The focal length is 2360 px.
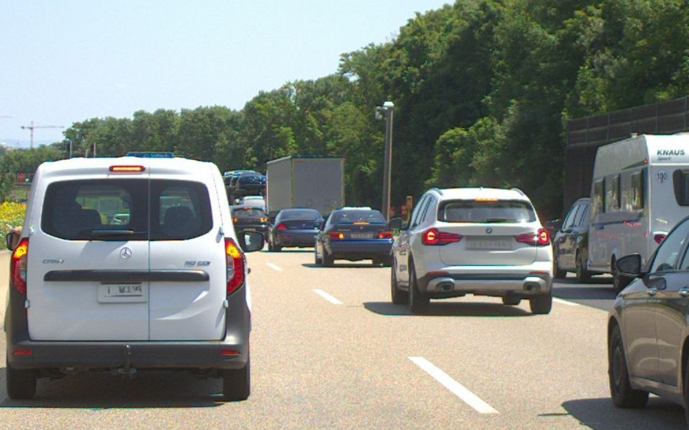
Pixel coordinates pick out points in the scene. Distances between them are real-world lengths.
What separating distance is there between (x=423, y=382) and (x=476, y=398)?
1.42m

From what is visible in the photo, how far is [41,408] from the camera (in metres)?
16.1

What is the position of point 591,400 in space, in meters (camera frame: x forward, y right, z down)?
(17.12, 1.78, 1.33)

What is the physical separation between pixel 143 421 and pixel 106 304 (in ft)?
3.93

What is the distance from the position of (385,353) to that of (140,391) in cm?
466

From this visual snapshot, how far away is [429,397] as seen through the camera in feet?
56.4

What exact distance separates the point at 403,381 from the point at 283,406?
2.31 m

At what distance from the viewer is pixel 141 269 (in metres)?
16.1

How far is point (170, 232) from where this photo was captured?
16.2 metres

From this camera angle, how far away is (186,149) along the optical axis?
16.7m

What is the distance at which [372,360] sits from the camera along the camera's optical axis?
20.9 metres

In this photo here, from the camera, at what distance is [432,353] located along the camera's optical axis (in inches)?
861

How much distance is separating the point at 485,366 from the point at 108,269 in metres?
5.09

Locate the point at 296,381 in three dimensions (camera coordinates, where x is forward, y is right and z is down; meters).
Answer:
(18.46, -0.37, 1.30)

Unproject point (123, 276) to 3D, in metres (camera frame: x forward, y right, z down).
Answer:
(16.19, -1.52, 0.42)

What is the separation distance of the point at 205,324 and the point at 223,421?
3.65 ft

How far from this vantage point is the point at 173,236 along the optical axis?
638 inches

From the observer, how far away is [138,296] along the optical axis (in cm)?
1629
